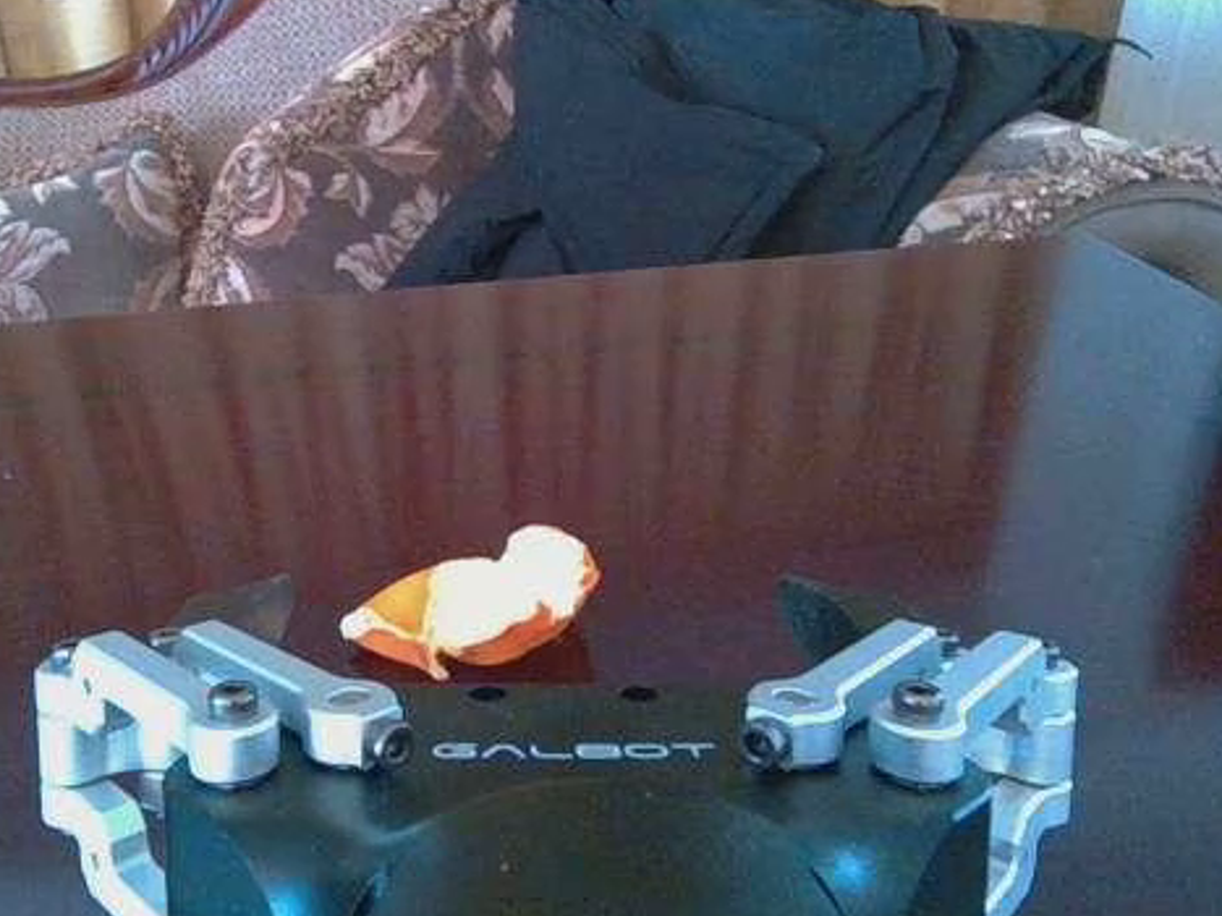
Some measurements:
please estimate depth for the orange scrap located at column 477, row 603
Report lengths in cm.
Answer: That's 22.3 cm.
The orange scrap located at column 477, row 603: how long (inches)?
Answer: 2.1 in.
